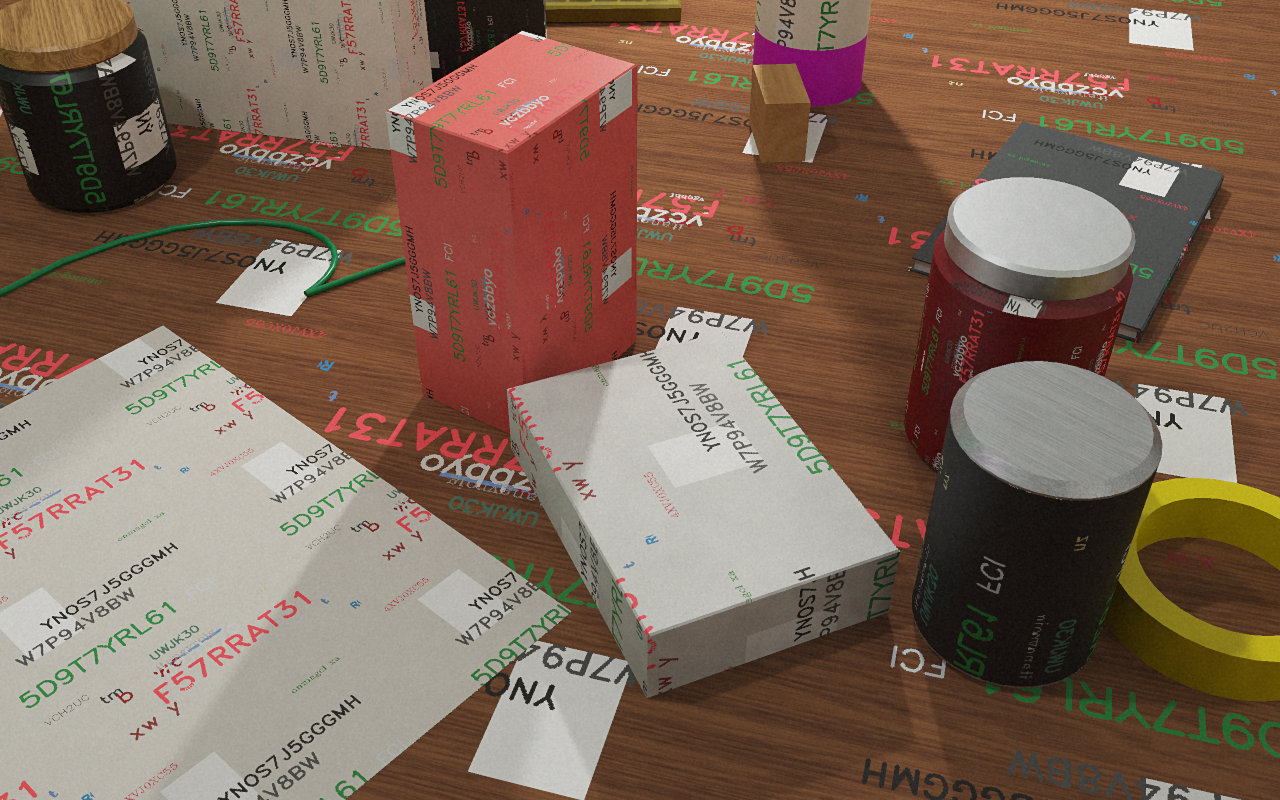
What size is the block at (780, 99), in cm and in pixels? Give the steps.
Physical size ≈ 6.4 cm
Opposite edges: (780, 64), (780, 161)
Apparent size = 161 - 64 = 97 px
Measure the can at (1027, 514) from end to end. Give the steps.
Physical size ≈ 12.6 cm
Opposite edges: (974, 677), (1077, 367)
Apparent size = √((1077 - 974)² + (677 - 367)²) = 327 px
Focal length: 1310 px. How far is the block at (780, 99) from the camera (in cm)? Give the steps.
Depth = focal length · physical size / apparent size = 1310 · 6.4 / 97 = 86.4 cm
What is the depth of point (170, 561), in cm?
56.2
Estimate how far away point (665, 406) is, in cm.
58.5
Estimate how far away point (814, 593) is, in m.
0.512
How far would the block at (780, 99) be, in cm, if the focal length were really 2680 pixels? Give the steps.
Depth = focal length · physical size / apparent size = 2680 · 6.4 / 97 = 176.8 cm
